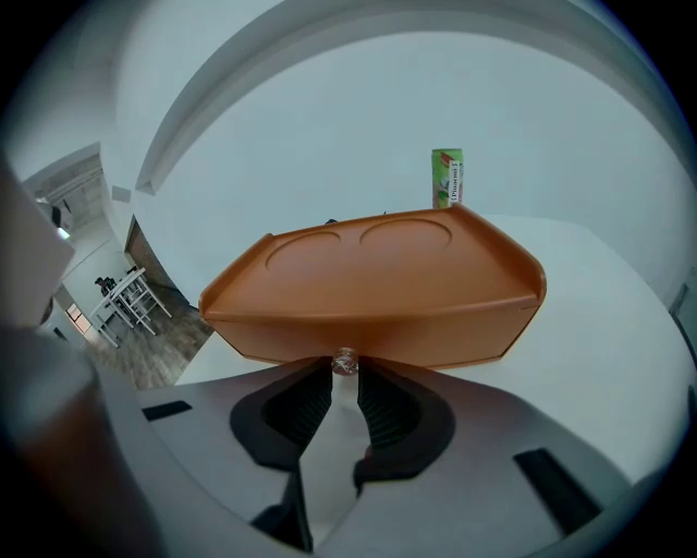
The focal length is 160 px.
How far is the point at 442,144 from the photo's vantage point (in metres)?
0.379

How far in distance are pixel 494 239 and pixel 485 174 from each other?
532 millimetres

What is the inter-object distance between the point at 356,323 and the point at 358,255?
0.063 metres

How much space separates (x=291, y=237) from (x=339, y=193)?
1.518 feet

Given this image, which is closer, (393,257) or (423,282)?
(423,282)

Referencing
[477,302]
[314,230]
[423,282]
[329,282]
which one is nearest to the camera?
[477,302]

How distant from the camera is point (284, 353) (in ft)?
0.433

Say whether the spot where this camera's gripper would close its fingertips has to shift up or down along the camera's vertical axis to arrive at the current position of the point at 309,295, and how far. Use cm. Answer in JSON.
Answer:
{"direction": "up", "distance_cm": 4.0}

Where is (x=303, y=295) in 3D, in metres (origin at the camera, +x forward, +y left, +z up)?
(0.111, 0.030, -0.013)

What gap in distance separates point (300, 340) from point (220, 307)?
0.076m

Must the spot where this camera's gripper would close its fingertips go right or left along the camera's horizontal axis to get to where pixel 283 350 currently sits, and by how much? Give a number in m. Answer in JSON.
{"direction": "left", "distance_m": 0.045}

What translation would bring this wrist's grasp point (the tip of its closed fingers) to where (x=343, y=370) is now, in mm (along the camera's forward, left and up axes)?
(-5, -5, -9)

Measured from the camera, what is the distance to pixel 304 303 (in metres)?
0.104

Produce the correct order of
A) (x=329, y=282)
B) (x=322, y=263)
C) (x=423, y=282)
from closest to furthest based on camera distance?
(x=423, y=282)
(x=329, y=282)
(x=322, y=263)

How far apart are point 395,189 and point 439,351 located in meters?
0.557

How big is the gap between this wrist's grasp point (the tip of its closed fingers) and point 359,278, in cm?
5.5

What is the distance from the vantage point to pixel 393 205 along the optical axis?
1.816 feet

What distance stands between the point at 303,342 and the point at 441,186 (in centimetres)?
31.7

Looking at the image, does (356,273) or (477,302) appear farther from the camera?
(356,273)

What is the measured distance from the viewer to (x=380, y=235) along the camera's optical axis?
0.499 ft

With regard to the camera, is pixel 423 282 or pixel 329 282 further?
pixel 329 282

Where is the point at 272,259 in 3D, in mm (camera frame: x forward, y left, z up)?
(166, 79, 18)

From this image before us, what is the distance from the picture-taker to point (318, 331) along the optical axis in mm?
98

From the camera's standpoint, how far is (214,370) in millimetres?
147

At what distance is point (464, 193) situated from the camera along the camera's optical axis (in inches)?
17.62

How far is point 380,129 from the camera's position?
40.7 cm

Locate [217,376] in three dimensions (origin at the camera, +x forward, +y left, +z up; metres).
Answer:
(0.140, 0.147, -0.113)
